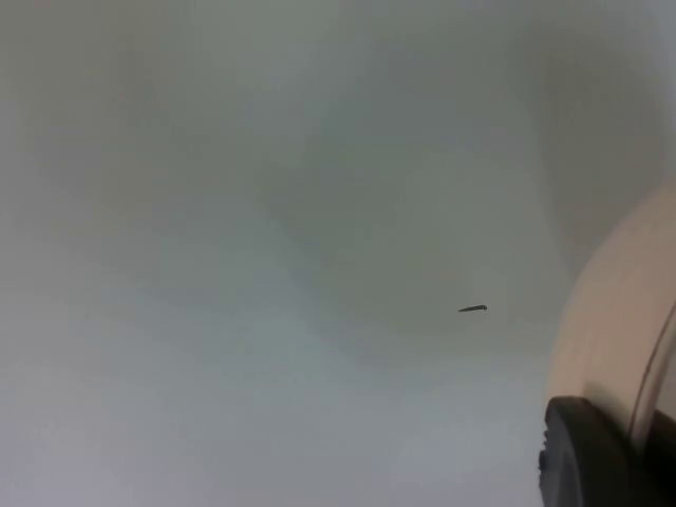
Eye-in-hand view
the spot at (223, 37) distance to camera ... 220 mm
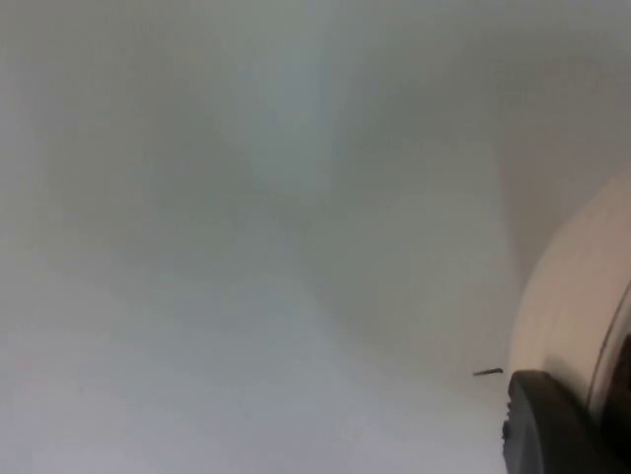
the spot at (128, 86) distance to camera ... 196 mm
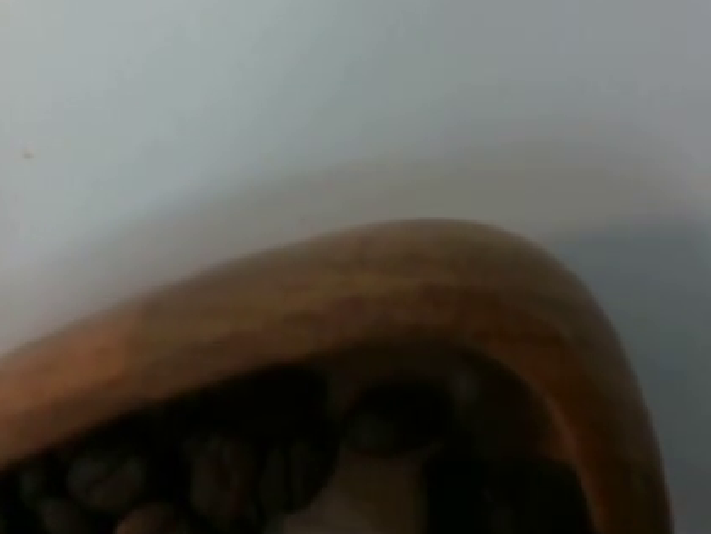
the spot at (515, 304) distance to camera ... 101 mm
